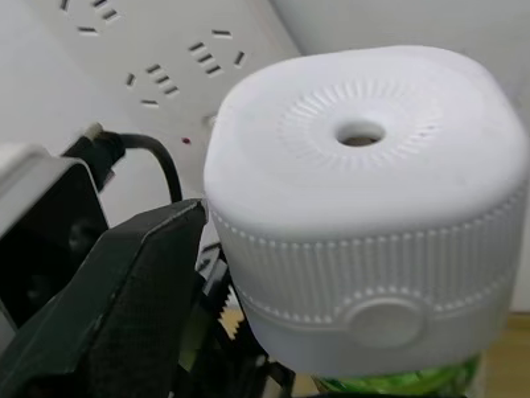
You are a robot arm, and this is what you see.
Side to side, the width of the white cap at 366,175 is about 0.048m.
